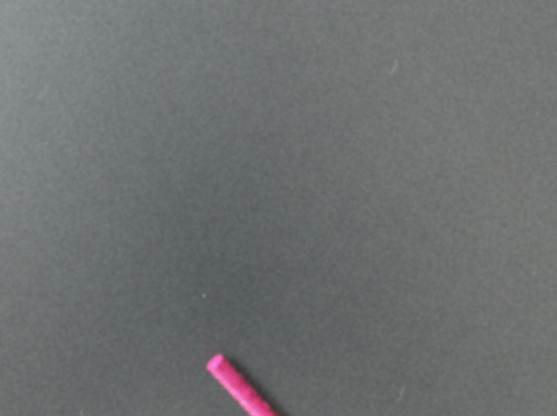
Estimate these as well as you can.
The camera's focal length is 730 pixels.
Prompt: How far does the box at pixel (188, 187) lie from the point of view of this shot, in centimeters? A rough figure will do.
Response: Roughly 11 cm from the viewpoint.

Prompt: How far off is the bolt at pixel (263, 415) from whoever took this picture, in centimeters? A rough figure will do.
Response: That's 12 cm.

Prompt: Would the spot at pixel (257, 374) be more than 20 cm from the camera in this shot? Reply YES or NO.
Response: NO

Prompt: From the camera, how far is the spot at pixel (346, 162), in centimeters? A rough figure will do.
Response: About 12 cm.

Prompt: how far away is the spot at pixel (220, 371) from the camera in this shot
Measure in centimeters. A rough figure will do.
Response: Around 11 cm.

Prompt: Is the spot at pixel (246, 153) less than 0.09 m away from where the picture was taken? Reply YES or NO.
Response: NO

